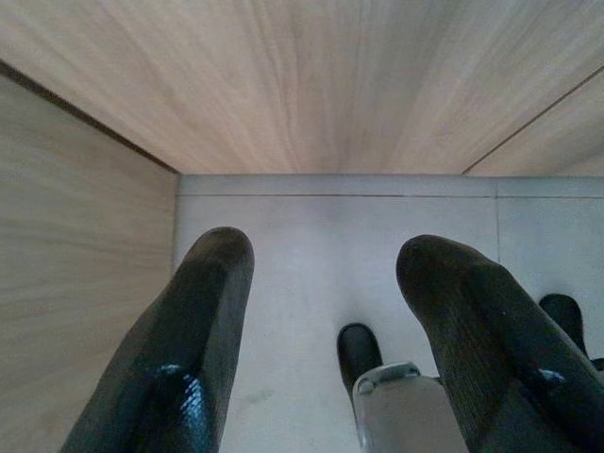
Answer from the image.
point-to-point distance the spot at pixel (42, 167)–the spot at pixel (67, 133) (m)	0.050
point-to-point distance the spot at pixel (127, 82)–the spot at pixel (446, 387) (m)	0.337
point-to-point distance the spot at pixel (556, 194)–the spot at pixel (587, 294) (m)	0.176
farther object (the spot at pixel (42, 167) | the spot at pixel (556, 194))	spot at pixel (556, 194)
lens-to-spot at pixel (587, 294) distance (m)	0.636
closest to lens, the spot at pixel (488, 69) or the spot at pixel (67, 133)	spot at pixel (488, 69)
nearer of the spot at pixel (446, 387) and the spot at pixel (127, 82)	spot at pixel (446, 387)
